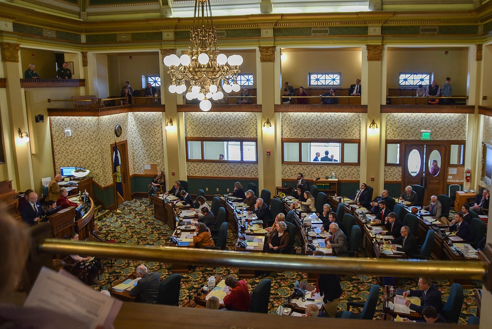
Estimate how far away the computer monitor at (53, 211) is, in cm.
982.8
